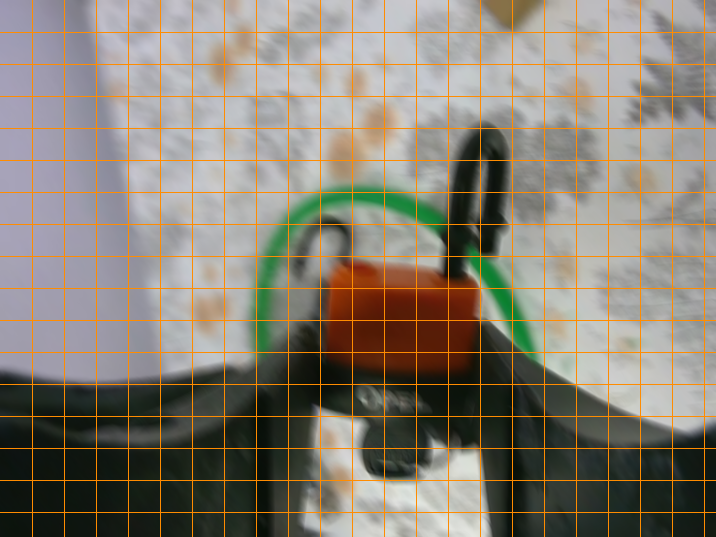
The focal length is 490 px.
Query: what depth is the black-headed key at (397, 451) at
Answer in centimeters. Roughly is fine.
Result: 15 cm
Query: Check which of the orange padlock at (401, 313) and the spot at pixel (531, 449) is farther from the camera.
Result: the orange padlock at (401, 313)
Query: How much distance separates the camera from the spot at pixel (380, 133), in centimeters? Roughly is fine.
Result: 35 cm
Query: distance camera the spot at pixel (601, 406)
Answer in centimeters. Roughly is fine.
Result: 8 cm
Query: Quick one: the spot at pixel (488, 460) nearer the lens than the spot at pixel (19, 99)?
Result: yes
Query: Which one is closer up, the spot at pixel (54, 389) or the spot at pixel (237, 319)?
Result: the spot at pixel (54, 389)
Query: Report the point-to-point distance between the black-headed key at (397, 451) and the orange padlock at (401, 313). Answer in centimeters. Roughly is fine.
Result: 5 cm
